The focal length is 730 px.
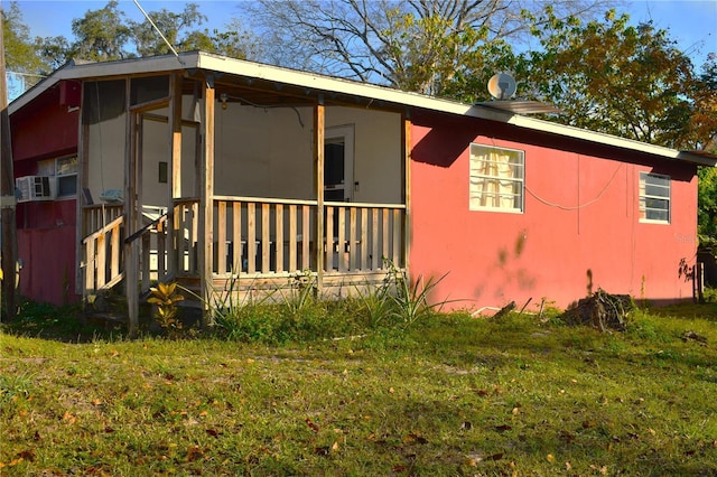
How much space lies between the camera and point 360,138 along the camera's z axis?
10531 mm

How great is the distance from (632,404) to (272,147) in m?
7.60

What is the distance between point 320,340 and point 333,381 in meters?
1.97

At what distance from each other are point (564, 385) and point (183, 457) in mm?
3493

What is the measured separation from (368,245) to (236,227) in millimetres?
2207

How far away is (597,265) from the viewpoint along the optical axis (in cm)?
1311

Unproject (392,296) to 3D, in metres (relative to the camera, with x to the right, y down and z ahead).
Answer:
(0.45, 0.76, 9.62)

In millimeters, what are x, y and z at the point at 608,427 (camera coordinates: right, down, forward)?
(1730, 1304, 5035)

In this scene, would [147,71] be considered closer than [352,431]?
No

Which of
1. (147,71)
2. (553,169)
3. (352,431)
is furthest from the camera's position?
(553,169)

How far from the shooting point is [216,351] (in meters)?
7.10

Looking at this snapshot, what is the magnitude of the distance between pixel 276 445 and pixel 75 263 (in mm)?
6838

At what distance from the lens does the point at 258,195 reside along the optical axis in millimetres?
11648

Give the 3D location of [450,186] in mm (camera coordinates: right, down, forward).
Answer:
(1335, -753, 10531)

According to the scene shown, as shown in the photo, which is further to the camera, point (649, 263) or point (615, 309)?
point (649, 263)

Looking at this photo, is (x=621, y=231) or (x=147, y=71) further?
(x=621, y=231)

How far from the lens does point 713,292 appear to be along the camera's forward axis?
16.5m

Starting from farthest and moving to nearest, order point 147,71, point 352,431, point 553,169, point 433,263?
point 553,169
point 433,263
point 147,71
point 352,431

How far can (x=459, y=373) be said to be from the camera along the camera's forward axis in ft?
21.7

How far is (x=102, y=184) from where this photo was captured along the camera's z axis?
33.1 feet

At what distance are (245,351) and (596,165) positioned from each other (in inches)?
328

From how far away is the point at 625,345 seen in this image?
28.0 feet

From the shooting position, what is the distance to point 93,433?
172 inches
